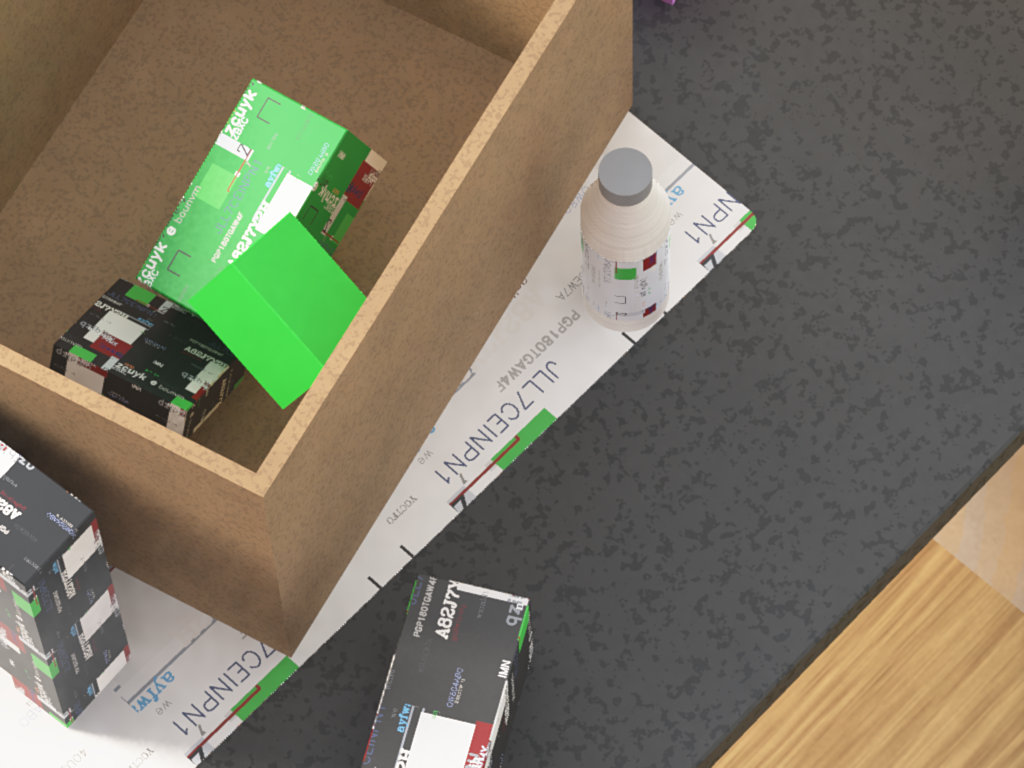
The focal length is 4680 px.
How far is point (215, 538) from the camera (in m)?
2.508
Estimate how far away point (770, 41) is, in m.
2.776
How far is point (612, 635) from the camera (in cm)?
261.5
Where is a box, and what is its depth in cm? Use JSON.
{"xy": [149, 358], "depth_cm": 263.8}
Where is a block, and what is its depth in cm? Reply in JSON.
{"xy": [281, 308], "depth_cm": 252.4}
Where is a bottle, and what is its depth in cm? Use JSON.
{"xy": [625, 243], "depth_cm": 259.8}
